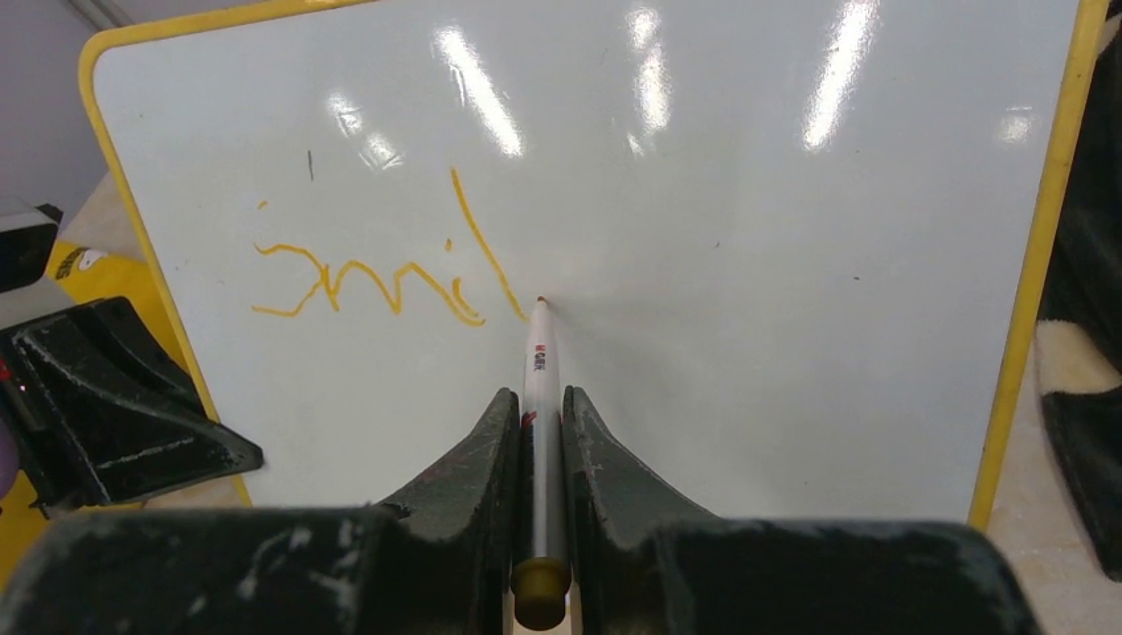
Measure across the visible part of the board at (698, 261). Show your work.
Actual size ≈ 34.5 cm
Edges: (150, 261), (1045, 261)
Size in the image = 1045 - 150 = 895 px
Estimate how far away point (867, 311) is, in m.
0.19
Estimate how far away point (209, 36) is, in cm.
21.1
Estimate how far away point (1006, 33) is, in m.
0.15
